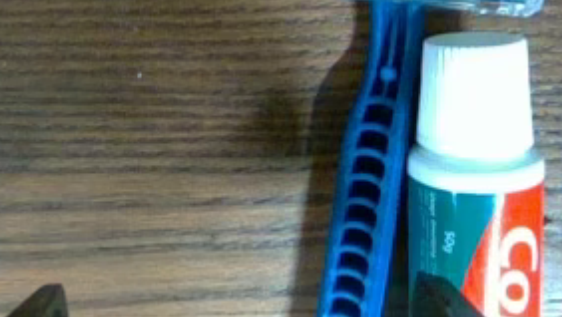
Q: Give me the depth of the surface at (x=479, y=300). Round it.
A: 4 inches
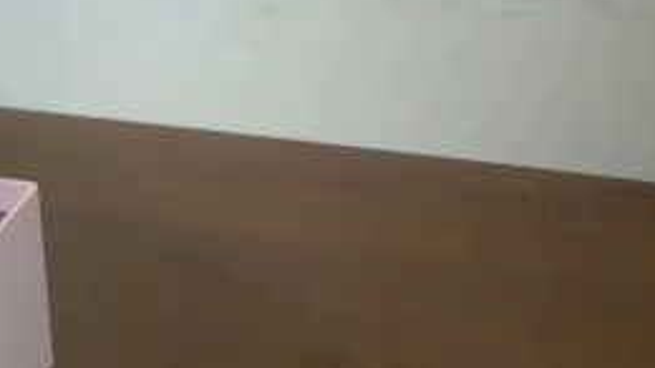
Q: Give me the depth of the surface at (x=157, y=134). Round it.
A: 24 inches
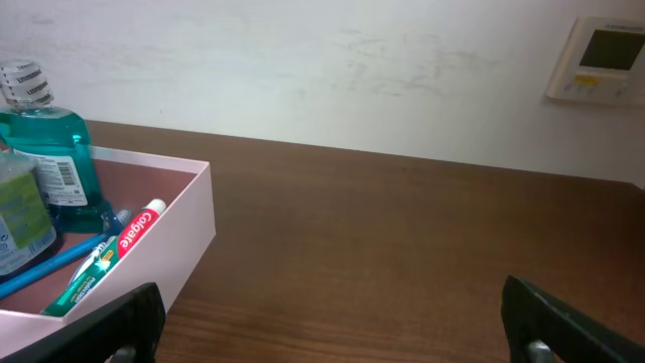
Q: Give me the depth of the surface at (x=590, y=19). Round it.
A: 19 inches
